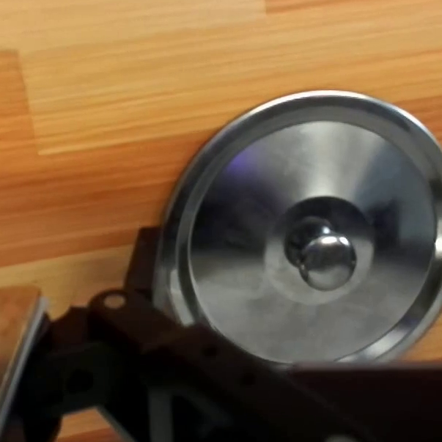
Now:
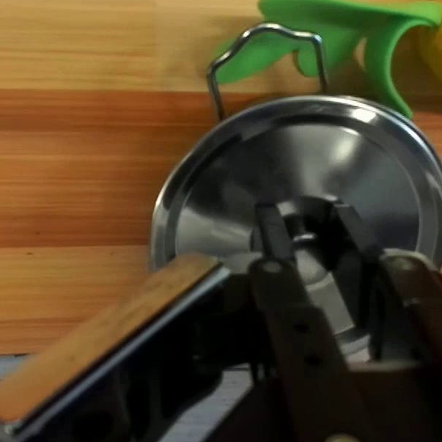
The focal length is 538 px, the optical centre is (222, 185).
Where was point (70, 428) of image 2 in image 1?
on the gripper
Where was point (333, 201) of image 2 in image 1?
moved
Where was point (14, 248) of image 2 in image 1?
out of view
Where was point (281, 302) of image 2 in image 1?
on the gripper
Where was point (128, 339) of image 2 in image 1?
on the gripper
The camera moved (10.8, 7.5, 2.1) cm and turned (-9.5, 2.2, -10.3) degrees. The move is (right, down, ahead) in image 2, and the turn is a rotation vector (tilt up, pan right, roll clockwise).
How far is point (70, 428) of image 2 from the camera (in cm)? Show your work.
Same point in image 1: it moves with the camera, so can't triangulate
Depth ≈ 8.6 cm
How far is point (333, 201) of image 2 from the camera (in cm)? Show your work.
Same point in image 1: it moved, so can't triangulate
Depth ≈ 17.3 cm
